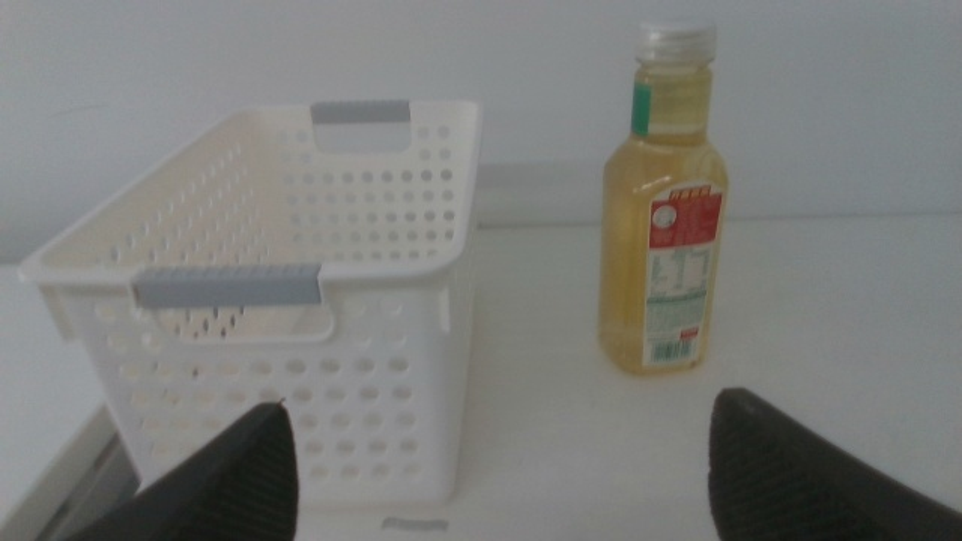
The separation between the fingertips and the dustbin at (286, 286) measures 0.155 m.
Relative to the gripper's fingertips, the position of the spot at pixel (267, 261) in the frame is higher.
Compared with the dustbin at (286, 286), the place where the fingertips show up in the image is lower.
